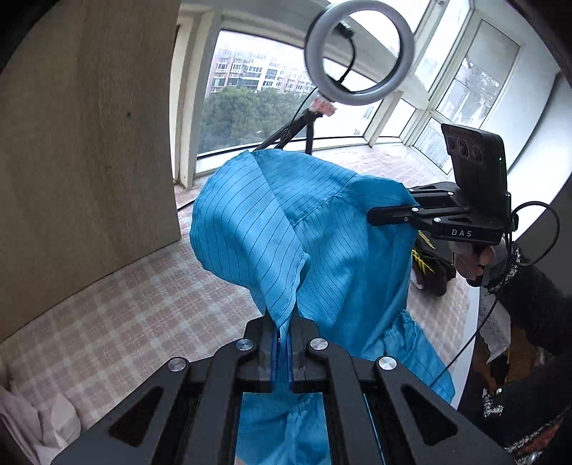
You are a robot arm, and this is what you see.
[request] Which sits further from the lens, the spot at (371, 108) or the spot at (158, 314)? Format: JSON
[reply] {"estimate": "spot at (371, 108)"}
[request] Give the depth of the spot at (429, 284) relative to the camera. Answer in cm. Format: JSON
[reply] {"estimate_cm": 40.8}
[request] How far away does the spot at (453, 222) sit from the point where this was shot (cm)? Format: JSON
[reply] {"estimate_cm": 14.0}
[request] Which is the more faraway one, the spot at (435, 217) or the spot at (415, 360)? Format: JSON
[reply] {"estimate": "spot at (415, 360)"}
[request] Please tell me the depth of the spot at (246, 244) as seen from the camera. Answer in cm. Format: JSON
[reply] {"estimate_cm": 11.3}
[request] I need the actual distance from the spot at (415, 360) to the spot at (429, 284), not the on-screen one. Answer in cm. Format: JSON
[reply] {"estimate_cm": 18.9}
